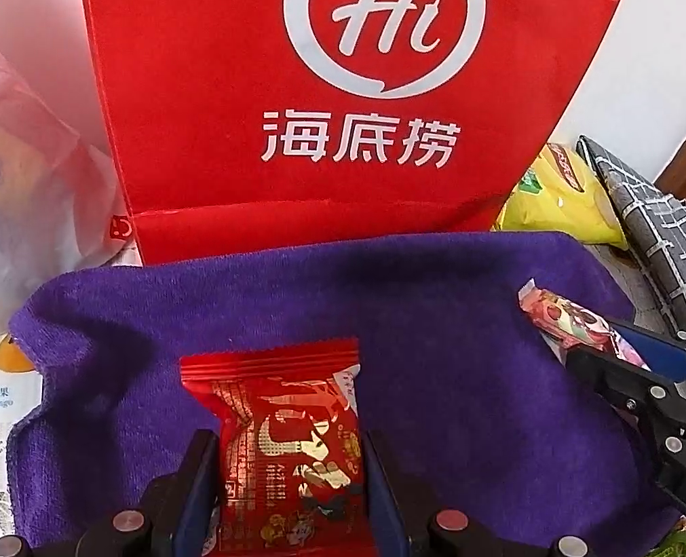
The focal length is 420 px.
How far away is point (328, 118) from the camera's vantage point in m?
0.174

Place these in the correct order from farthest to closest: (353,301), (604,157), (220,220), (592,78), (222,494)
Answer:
1. (604,157)
2. (592,78)
3. (353,301)
4. (220,220)
5. (222,494)

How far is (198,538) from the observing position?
72mm

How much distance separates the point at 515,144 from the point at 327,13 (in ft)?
0.408

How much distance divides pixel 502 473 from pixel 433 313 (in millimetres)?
98

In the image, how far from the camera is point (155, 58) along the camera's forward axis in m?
0.128

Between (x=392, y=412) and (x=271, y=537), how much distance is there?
0.394ft

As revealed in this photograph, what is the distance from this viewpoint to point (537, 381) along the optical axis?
224mm

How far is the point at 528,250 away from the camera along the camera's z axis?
25.8cm

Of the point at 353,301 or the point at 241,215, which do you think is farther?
the point at 353,301

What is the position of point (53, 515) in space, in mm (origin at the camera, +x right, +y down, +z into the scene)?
(-102, 82, 104)

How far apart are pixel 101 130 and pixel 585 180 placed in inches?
15.35

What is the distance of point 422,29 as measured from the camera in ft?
0.484

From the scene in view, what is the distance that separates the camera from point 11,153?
13.6 cm

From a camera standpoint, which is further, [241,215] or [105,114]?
[241,215]

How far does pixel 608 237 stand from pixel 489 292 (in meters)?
0.175

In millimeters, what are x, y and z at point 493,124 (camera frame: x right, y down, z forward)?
(78, -80, 194)

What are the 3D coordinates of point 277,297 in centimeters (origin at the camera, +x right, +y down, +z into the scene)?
(-3.3, 1.0, 21.2)

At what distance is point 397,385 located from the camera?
20.6cm

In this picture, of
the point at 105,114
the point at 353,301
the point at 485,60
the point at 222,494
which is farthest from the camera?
the point at 353,301

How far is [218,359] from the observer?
11.3cm

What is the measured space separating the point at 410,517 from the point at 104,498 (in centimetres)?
13.3
